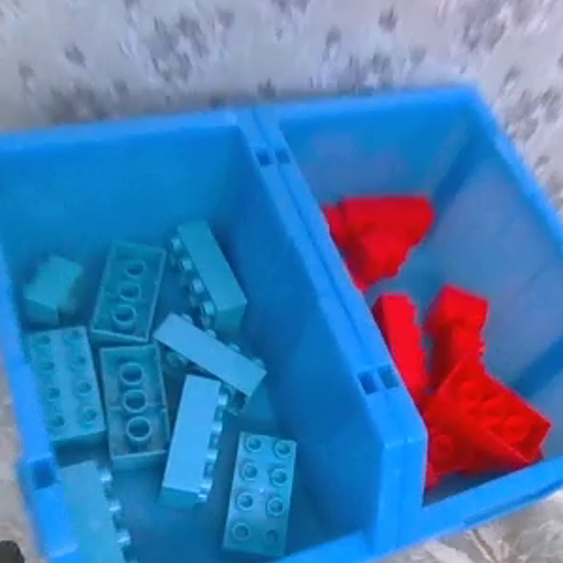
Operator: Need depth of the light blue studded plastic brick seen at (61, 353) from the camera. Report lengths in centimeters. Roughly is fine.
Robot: 40 centimeters.
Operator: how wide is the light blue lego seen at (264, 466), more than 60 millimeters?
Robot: Nope.
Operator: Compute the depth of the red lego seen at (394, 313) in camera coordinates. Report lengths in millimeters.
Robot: 452 millimeters.
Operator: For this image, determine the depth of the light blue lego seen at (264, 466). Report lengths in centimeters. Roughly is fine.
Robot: 39 centimeters.
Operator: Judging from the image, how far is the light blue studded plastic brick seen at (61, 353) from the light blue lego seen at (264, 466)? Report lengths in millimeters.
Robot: 125 millimeters.
